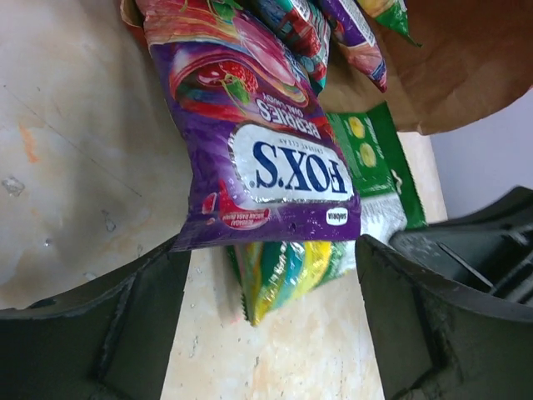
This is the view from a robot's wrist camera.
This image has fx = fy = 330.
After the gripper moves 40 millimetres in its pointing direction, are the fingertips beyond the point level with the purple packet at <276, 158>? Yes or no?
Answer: yes
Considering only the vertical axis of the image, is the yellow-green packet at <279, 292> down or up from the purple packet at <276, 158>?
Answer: down
